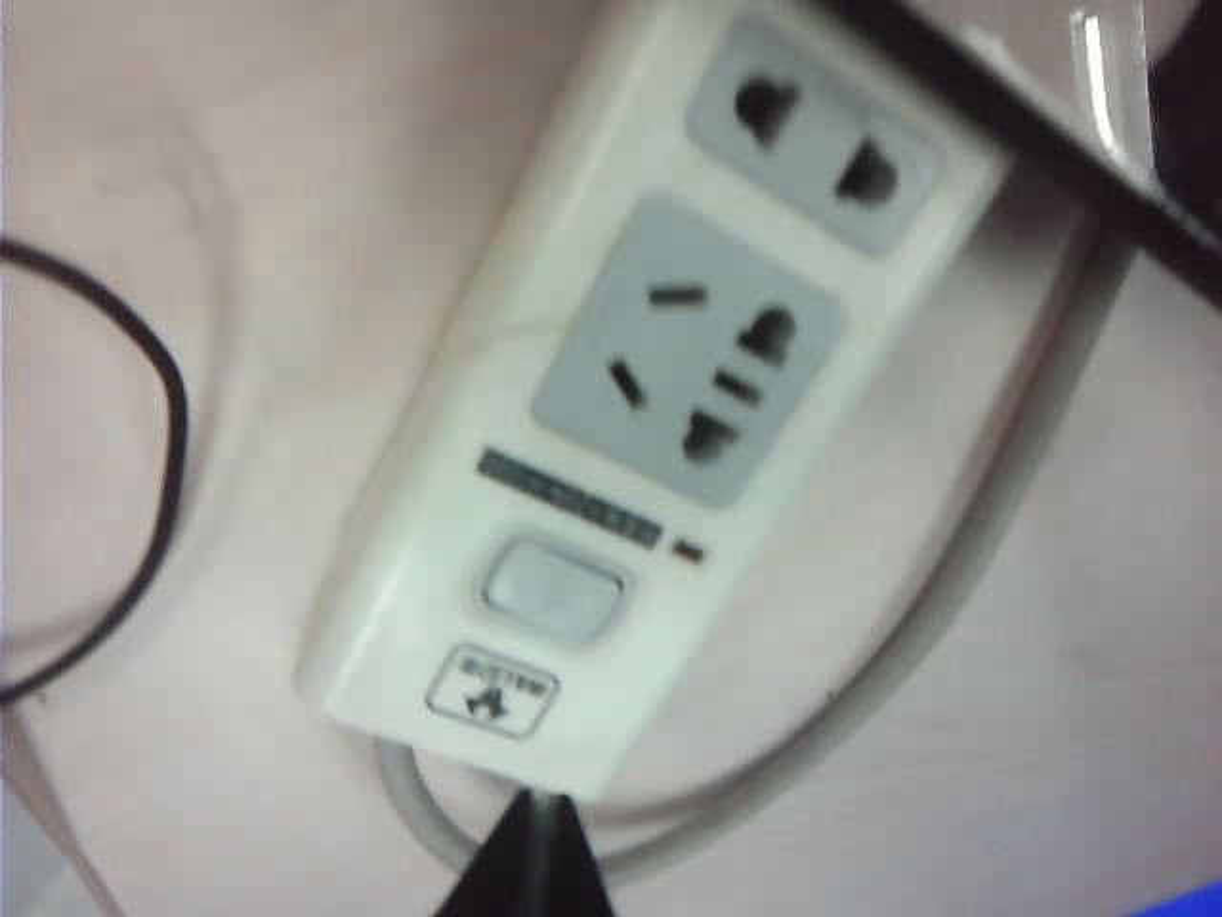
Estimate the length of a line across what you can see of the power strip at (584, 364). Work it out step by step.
Real span ≈ 5.6 cm
Edge pixels: (464, 304), (806, 477)
Span in the image = √((806 − 464)² + (477 − 304)²) = 383 px
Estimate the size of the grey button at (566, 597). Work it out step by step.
Real span ≈ 2.0 cm
Edge pixels: (494, 567), (612, 617)
Span in the image = √((612 − 494)² + (617 − 567)²) = 128 px
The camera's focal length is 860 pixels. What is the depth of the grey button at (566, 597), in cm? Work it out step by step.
Distance = focal length × real span ÷ span in the image = 860 × 2.0 ÷ 128 = 13.4 cm
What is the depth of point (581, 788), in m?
0.14
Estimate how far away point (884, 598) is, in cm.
18.3
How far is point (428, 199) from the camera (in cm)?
14.0
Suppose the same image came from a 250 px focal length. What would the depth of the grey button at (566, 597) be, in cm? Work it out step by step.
Distance = focal length × real span ÷ span in the image = 250 × 2.0 ÷ 128 = 3.9 cm
